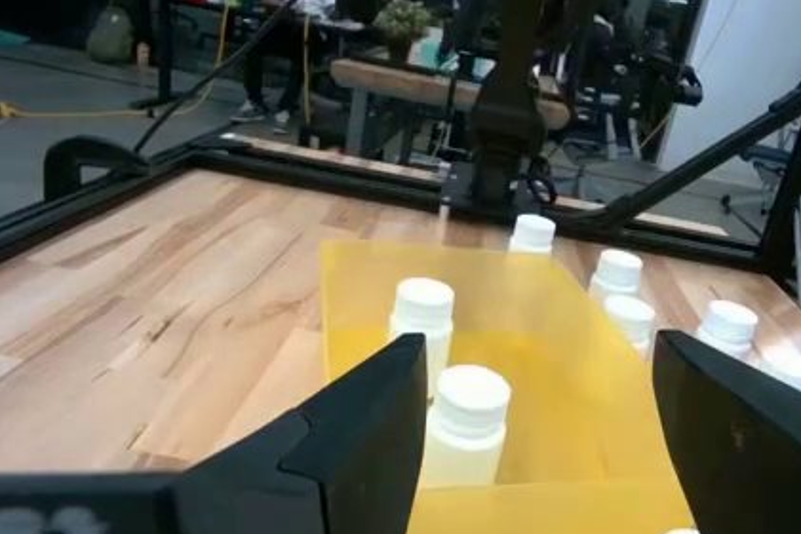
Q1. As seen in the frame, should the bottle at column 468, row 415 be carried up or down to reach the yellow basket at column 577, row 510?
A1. down

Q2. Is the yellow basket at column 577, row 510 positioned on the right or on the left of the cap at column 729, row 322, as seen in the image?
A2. left

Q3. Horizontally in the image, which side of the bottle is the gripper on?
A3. right

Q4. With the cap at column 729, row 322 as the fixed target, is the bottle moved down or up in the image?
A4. up

